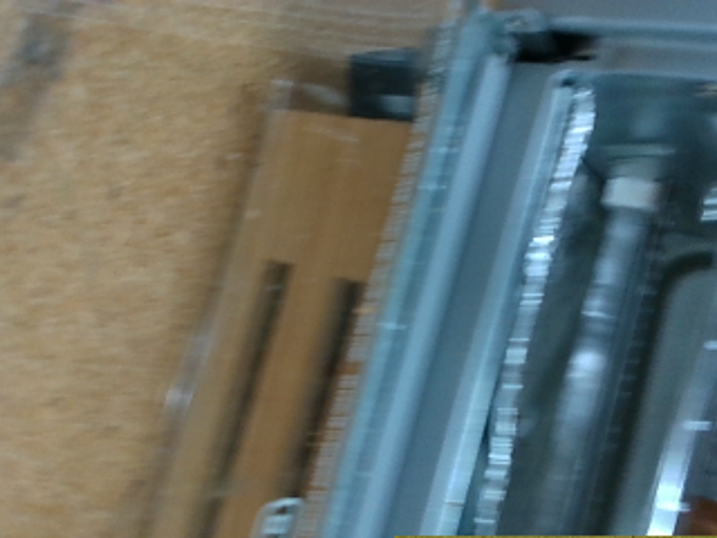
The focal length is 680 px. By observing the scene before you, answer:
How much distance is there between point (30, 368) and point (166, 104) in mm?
71

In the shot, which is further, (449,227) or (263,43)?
(263,43)

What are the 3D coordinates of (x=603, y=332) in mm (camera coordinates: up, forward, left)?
(-26, 270, -92)

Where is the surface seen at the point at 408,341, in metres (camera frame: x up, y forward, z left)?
(-0.019, 0.171, -0.010)

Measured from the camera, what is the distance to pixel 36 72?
14.4 cm

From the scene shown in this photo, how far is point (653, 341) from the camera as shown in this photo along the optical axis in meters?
0.361

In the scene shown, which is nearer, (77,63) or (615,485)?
(77,63)

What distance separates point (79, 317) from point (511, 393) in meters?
0.109

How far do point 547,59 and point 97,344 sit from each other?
13.3 cm

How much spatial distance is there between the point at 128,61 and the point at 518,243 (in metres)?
0.103

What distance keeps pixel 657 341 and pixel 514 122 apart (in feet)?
0.761

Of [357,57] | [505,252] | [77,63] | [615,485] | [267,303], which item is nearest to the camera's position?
[77,63]

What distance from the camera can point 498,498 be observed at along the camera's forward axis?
175 millimetres

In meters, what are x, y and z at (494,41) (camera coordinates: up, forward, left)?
(0.056, 0.173, -0.031)

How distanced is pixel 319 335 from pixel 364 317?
0.018 meters

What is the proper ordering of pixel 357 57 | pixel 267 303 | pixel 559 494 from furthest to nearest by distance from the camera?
pixel 559 494 → pixel 357 57 → pixel 267 303

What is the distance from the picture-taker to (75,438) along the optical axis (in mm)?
172

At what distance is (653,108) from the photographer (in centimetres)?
17.8

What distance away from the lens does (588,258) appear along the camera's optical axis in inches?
10.65

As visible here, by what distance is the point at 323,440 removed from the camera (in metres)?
0.184

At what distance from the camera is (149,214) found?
0.175 m

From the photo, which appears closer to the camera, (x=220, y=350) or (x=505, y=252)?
(x=505, y=252)

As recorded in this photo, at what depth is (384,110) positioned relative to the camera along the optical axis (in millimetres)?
222
